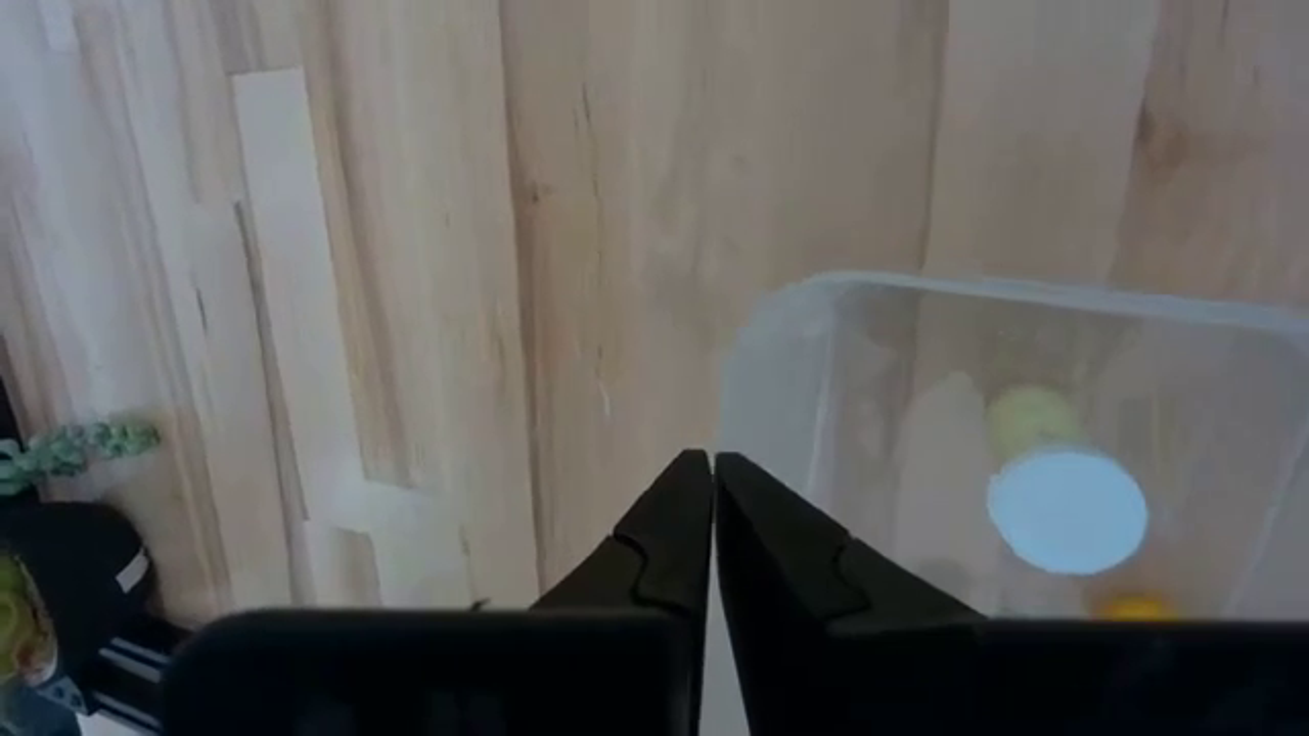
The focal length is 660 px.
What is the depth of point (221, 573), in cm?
36.8
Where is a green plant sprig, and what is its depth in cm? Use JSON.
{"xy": [62, 450], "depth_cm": 37.1}
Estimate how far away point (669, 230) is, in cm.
21.9
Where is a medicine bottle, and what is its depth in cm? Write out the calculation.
Pixel: (1064, 508)
Opposite edges: (1000, 533), (1093, 450)
Span in the image = √((1093 - 1000)² + (533 - 450)²) = 125 px
Actual span ≈ 2.5 cm
Depth = focal length · actual span / span in the image = 660 · 2.5 / 125 = 13.2 cm
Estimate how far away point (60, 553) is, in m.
0.355
